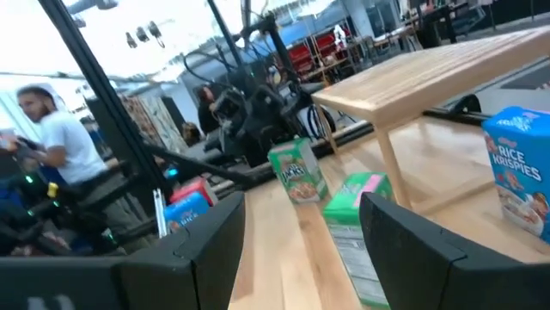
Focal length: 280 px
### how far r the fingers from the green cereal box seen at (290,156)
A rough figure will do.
0.43 m

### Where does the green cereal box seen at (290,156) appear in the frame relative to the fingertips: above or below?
above

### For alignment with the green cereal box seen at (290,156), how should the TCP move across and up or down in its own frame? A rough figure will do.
0.01 m right, 0.13 m down

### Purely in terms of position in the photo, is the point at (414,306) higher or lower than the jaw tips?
lower

